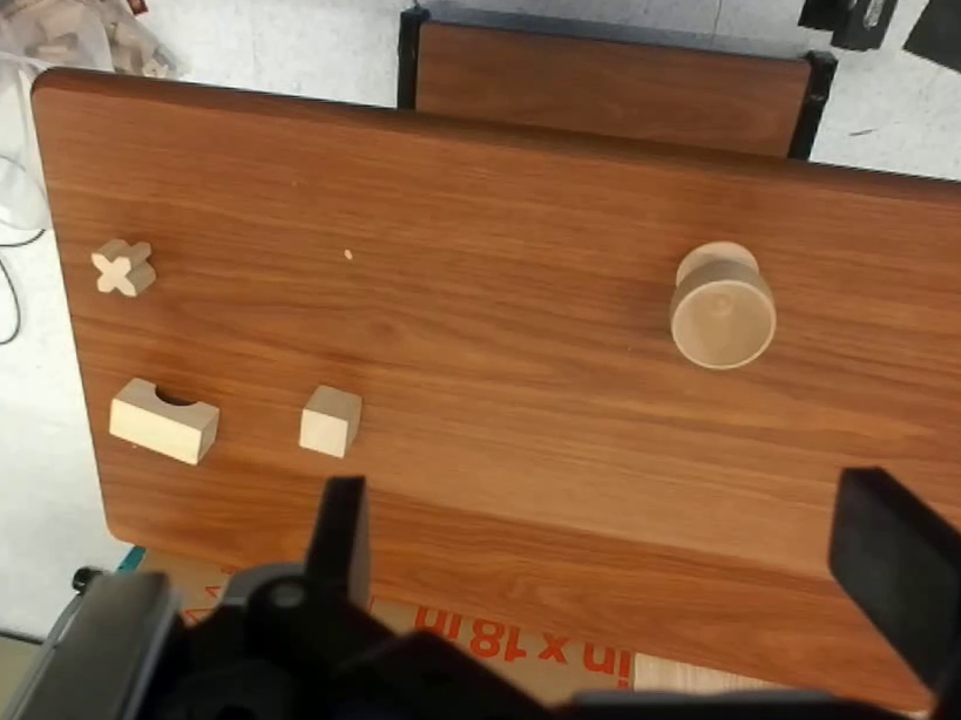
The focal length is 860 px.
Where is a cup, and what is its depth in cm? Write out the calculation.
Pixel: (724, 324)
Edges: (671, 306), (775, 306)
Size in the image = 775 - 671 = 104 px
Actual size ~ 4.6 cm
Depth = focal length * actual size / size in the image = 860 * 4.6 / 104 = 38.0 cm
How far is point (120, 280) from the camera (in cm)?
52.0
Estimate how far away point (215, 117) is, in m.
0.474
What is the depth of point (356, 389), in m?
0.547
